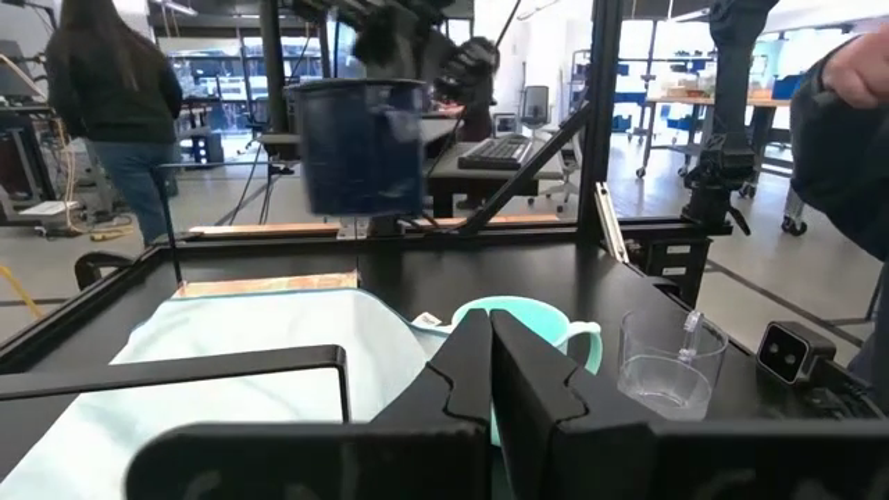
sideways move to the turquoise cup:
right: 0.064 metres
remaining stroke from fingertips to the turquoise cup:
0.215 metres
